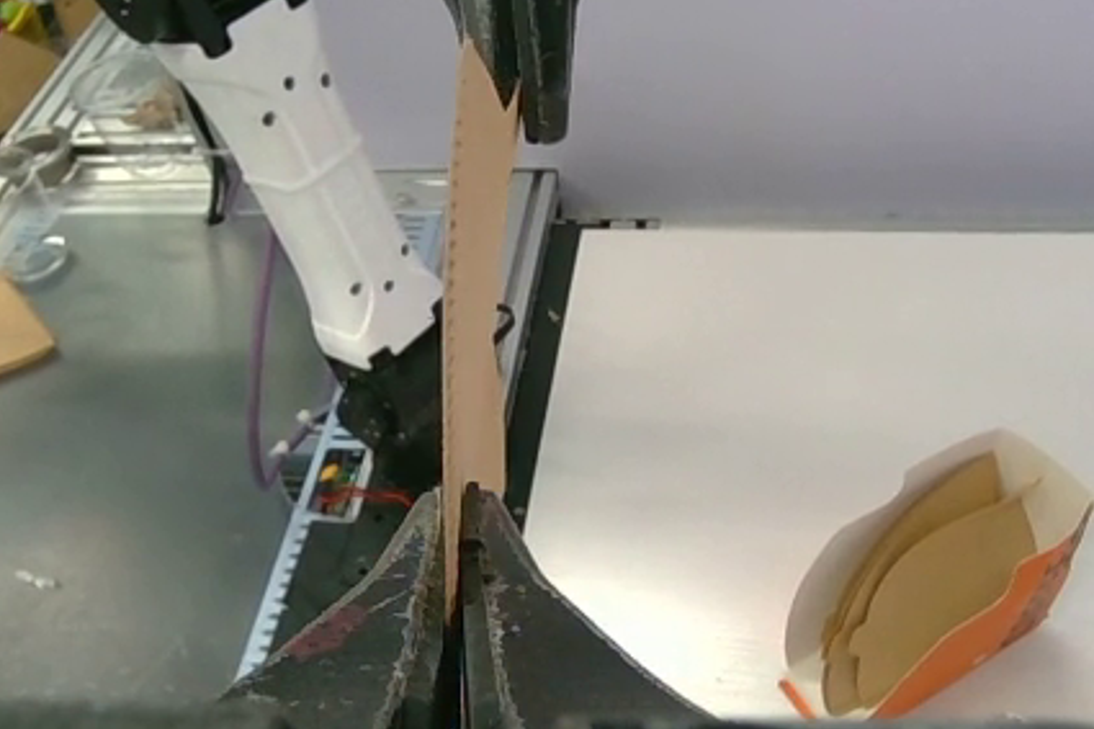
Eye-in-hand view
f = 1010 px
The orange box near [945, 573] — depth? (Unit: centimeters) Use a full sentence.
The orange box near [945, 573] is at a depth of 50.3 cm.

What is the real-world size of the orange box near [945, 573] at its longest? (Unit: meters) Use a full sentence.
The longest side of the orange box near [945, 573] is approximately 0.183 m.

